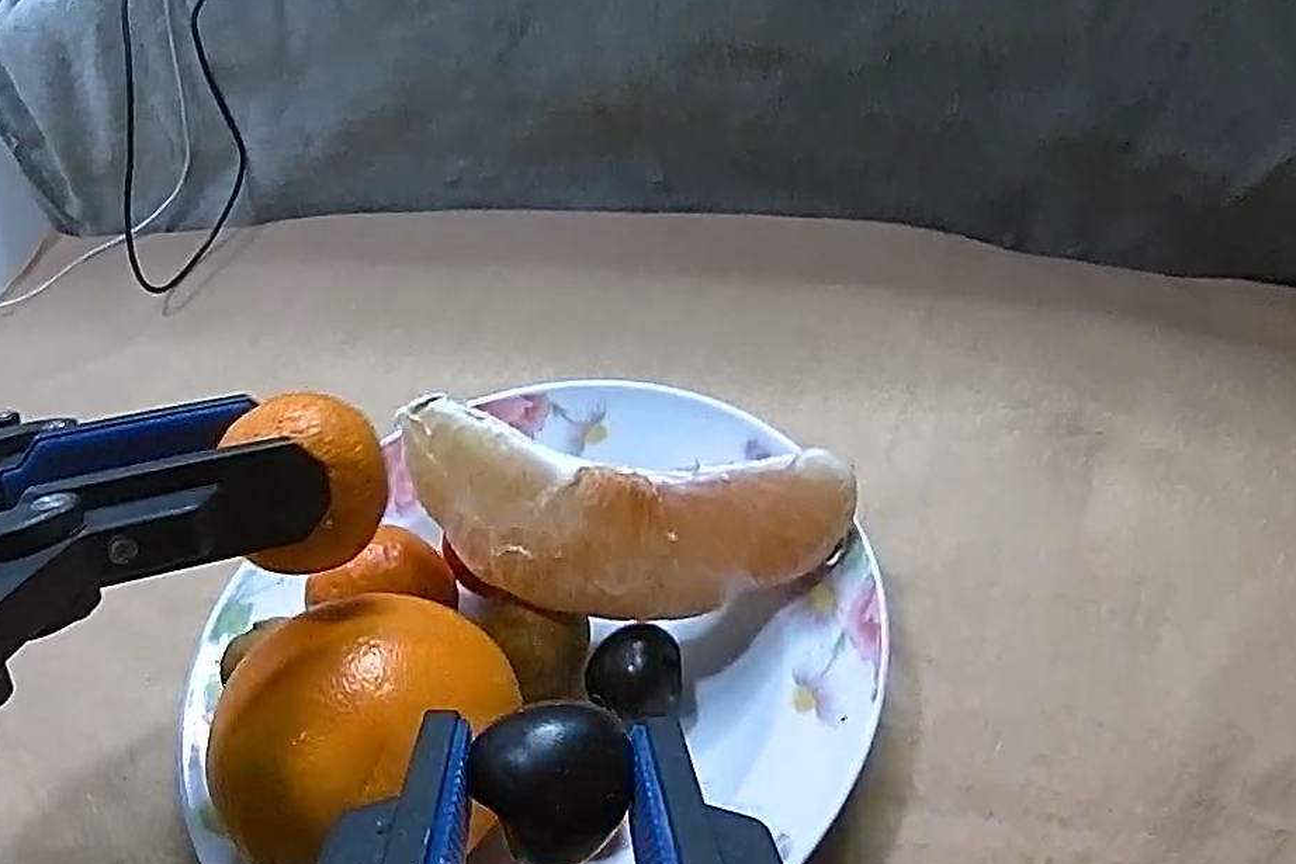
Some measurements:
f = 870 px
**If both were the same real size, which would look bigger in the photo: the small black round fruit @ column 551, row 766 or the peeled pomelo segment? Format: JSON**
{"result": "the small black round fruit"}

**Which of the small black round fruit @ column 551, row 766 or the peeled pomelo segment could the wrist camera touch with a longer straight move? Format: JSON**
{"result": "the peeled pomelo segment"}

